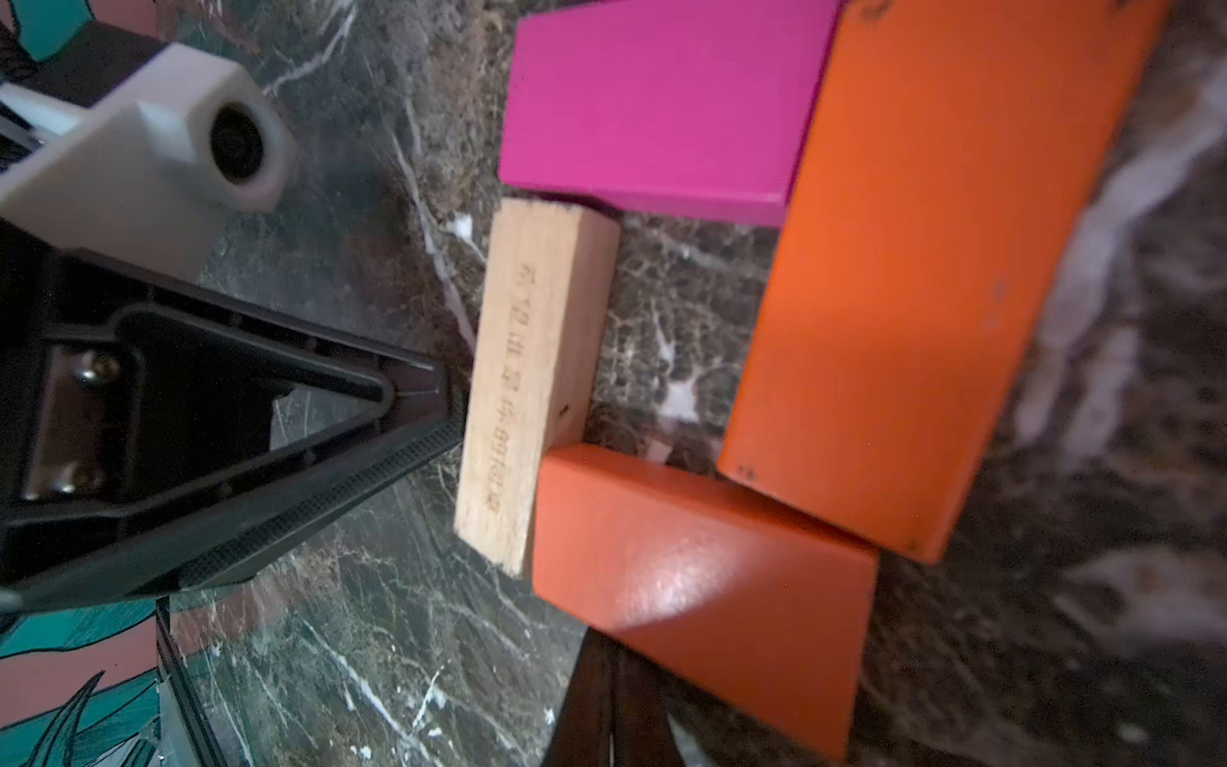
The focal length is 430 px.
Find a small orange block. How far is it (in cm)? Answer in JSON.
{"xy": [697, 571], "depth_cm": 7.0}
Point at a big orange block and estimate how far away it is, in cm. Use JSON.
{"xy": [930, 266], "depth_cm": 5.1}
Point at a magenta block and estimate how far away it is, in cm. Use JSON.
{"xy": [650, 106], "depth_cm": 7.0}
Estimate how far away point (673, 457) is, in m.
0.09
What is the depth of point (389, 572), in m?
0.16
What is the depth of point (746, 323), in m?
0.08
